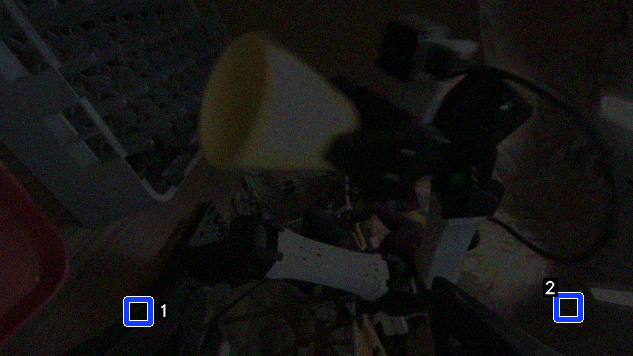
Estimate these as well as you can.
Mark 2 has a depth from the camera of 3074 mm.
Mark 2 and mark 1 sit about 4070 mm from each other.
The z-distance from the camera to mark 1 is 70 mm.
